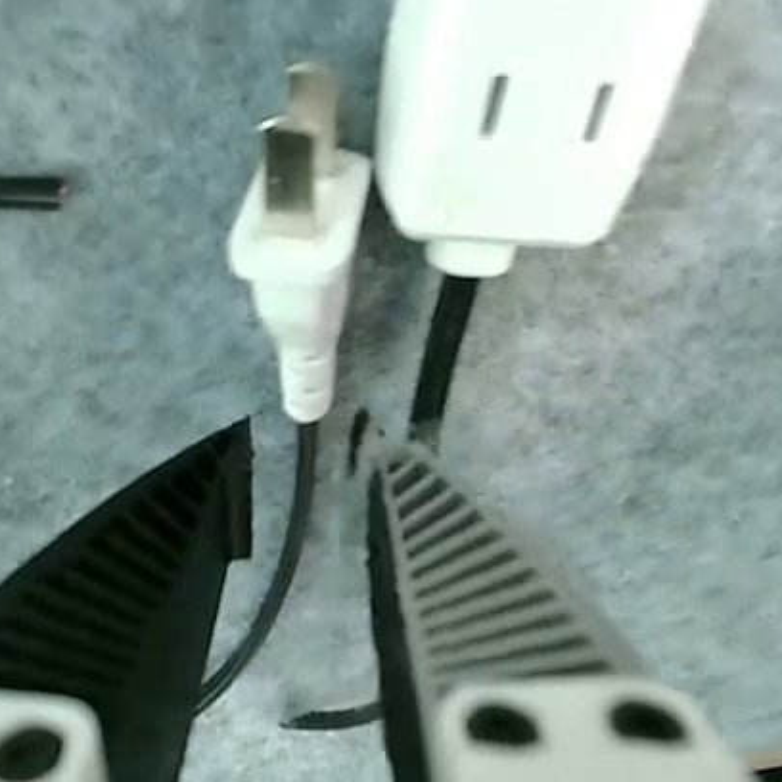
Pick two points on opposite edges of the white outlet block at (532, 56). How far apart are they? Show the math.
Real size ≈ 3.1 cm
Edges: (389, 31), (677, 83)
Size in pixels = √((677 - 389)² + (83 - 31)²) = 293 px
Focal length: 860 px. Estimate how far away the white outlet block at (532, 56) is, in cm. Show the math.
Distance = focal length × real size / size in pixels = 860 × 3.1 / 293 = 9.1 cm
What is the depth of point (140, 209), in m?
0.12
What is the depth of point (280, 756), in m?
0.19
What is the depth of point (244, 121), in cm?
11.1
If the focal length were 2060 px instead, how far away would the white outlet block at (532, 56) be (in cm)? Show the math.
Distance = focal length × real size / size in pixels = 2060 × 3.1 / 293 = 21.8 cm
